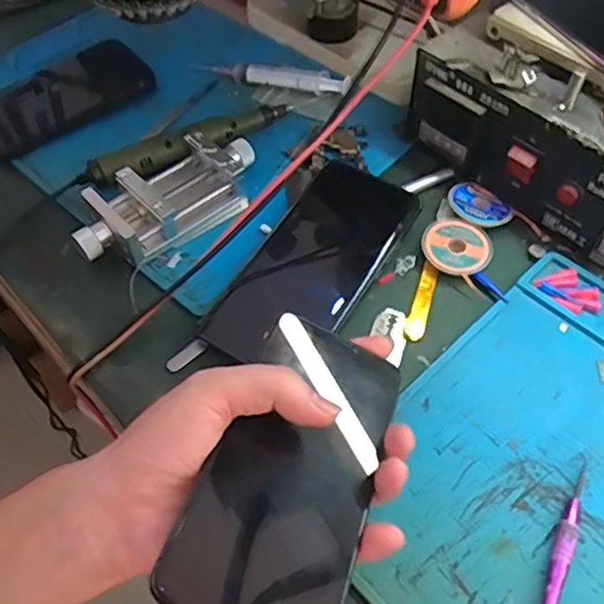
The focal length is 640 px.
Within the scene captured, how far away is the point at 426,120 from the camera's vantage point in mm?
448

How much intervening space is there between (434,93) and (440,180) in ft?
0.207

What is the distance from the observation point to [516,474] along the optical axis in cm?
33.8

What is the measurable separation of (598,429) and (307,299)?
0.233m

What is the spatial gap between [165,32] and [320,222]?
234 millimetres

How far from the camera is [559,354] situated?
382 millimetres

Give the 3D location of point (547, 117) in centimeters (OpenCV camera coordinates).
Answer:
(14.7, -11.0, 38.0)

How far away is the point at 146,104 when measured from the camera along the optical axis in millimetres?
548

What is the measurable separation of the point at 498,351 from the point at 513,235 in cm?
9.3

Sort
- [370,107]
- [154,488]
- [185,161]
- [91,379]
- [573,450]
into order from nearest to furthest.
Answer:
1. [154,488]
2. [573,450]
3. [91,379]
4. [185,161]
5. [370,107]

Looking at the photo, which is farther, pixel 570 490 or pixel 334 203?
pixel 334 203

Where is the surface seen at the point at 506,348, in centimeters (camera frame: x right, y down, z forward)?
(12.4, 2.8, 38.5)

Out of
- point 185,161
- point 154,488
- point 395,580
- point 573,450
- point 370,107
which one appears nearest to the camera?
point 154,488

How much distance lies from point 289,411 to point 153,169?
0.255 meters

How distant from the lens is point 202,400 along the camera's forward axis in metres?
0.273

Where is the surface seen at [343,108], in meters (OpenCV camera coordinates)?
(0.025, -0.114, 0.373)

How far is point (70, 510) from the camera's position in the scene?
0.899 ft

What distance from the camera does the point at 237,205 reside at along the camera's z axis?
452mm

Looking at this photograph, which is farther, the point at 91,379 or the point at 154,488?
the point at 91,379

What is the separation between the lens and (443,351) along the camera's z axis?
387mm

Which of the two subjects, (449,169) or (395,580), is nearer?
(395,580)

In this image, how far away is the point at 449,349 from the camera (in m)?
0.385
